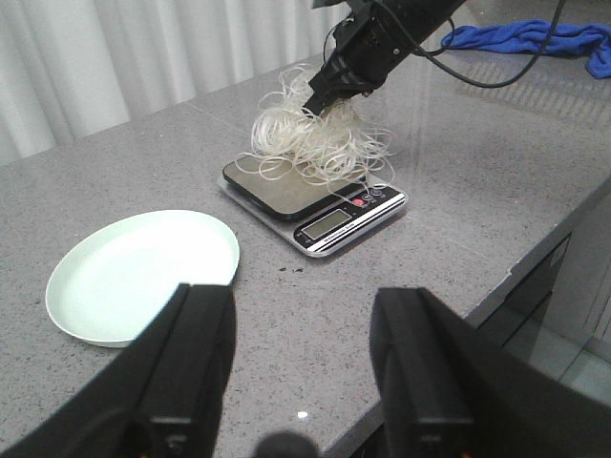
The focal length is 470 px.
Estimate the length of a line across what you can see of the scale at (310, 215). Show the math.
Physical size ≈ 18.0 cm
Edge pixels: (230, 197), (380, 223)
Size in the image = √((380 − 230)² + (223 − 197)²) = 152 px
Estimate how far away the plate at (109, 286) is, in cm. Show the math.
Physical size ≈ 17.9 cm
Edge pixels: (54, 322), (221, 222)
Size in the image = √((221 − 54)² + (322 − 222)²) = 195 px
Distance from the camera = focal length × physical size / size in the image = 470 × 17.9 / 195 = 43.1 cm
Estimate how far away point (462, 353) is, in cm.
8.3
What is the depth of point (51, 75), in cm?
73.7
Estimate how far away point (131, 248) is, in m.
0.508
